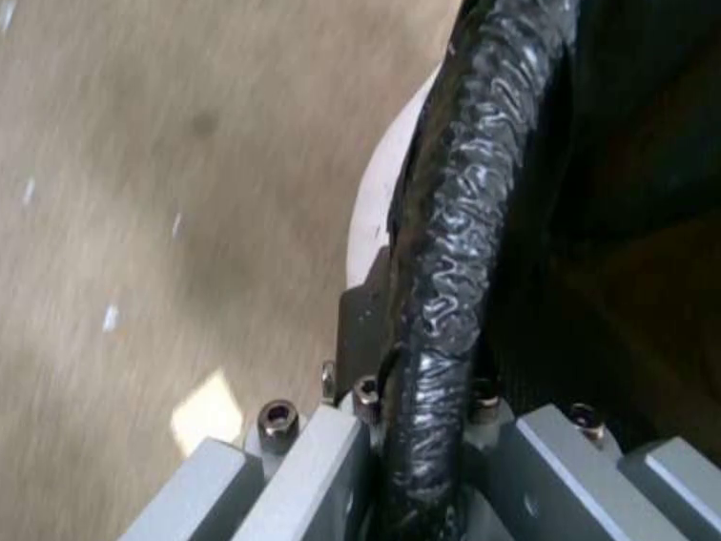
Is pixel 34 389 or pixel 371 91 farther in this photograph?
pixel 371 91

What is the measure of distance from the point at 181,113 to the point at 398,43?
7.09 inches

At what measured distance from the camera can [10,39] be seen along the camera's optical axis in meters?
0.285

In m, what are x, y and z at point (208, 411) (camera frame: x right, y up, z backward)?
(-0.106, -0.074, -0.321)

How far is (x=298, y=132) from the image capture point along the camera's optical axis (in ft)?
1.152

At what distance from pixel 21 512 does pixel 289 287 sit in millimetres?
198

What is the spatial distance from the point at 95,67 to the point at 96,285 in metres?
0.109

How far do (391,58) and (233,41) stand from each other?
0.128 metres

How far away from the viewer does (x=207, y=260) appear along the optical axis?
324mm

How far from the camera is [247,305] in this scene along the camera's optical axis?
1.090 ft

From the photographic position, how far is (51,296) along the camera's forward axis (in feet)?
0.950

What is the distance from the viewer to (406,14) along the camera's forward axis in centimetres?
39.1

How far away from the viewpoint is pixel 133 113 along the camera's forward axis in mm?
310

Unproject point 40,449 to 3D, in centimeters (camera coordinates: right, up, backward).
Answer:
(-20.1, -8.4, -28.7)

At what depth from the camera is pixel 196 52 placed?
1.068 ft
